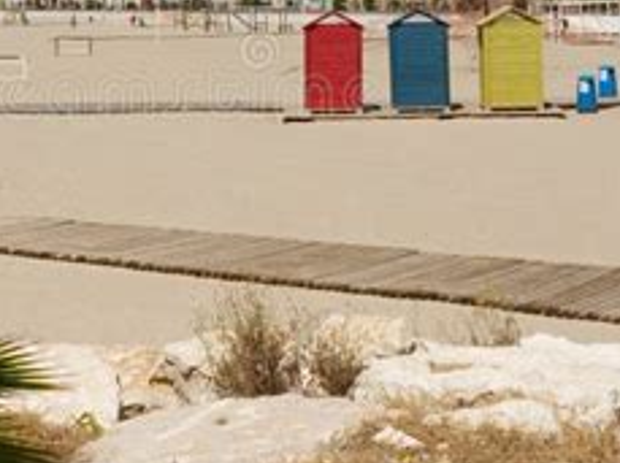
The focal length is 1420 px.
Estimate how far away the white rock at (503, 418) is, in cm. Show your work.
Opposite edges: (448, 413), (560, 423)
Actual size ≈ 37.1 cm
Size in the image = √((560 - 448)² + (423 - 413)²) = 112 px
Depth = focal length · actual size / size in the image = 1420 · 37.1 / 112 = 470.4 cm
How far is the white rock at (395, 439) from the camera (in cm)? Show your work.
Opposite edges: (374, 434), (424, 446)
Actual size ≈ 16.2 cm
Size in the image = √((424 - 374)² + (446 - 434)²) = 51 px
Depth = focal length · actual size / size in the image = 1420 · 16.2 / 51 = 451.1 cm
